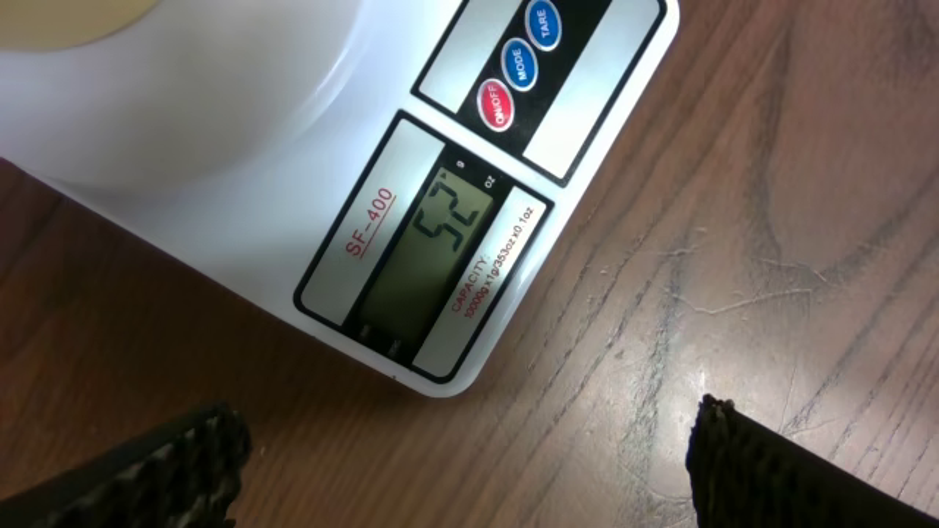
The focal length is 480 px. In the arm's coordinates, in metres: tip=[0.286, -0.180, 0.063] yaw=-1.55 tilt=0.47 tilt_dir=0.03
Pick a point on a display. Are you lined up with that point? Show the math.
Display: at (402, 301)
Spot straight below the gripper: (470, 372)
Offset right in the image ≈ -0.022 m
Offset up in the image ≈ 0.023 m
Image right, in the arm's axes = (cos(yaw), sin(yaw)) = (cos(-1.55), sin(-1.55)) = (0.021, -1.000)
Image up, in the arm's axes = (-sin(yaw), cos(yaw)) = (1.000, 0.021)
Move = offset right * image right + offset up * image up = -0.022 * (0.021, -1.000) + 0.023 * (1.000, 0.021) = (0.023, 0.022) m
New position = tip + move = (0.286, -0.180) + (0.023, 0.022) = (0.309, -0.158) m
Distance to move = sqrt(0.023^2 + 0.022^2) = 0.032 m
Lined up (within 0.02 m)? 0.032 >= 0.02, so no
